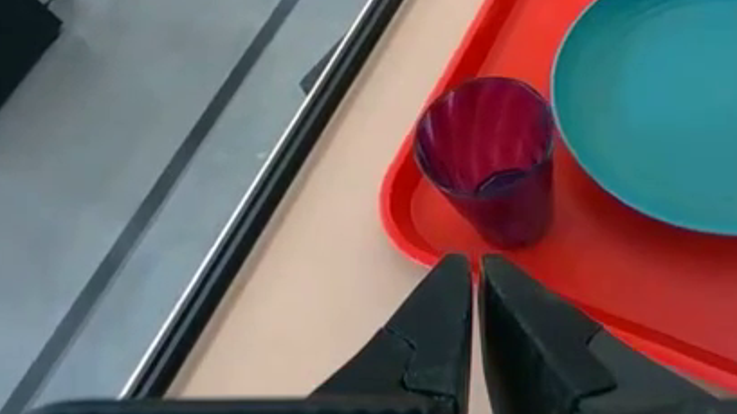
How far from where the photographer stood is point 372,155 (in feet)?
1.748

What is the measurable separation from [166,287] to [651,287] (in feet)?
4.973

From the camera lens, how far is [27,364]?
69.32 inches

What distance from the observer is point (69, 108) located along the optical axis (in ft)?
7.461

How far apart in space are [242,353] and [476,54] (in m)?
0.325

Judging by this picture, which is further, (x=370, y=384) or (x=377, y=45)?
(x=377, y=45)

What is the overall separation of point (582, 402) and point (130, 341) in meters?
1.757

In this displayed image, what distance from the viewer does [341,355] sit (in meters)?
0.458

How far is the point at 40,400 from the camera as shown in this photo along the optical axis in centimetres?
168.3

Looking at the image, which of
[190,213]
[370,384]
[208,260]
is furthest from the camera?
[190,213]

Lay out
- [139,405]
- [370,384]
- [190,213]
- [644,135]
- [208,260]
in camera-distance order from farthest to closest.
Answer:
1. [190,213]
2. [208,260]
3. [644,135]
4. [370,384]
5. [139,405]

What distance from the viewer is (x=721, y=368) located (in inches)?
12.78

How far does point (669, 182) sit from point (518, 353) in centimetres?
37.4

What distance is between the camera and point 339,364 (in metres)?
0.456

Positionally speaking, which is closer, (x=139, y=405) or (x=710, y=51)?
(x=139, y=405)

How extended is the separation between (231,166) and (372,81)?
1.295 meters

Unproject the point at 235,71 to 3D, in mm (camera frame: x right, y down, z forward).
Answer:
(-448, -463, 2006)

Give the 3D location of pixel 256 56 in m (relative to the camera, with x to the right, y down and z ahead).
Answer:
(-0.375, -0.512, 1.997)

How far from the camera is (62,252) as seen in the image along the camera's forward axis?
1922mm

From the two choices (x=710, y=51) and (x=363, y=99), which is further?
(x=363, y=99)

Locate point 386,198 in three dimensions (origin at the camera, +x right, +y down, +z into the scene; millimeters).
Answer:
(15, -7, 472)

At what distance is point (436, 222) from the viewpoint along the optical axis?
18.49 inches

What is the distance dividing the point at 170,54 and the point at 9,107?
2.474 feet
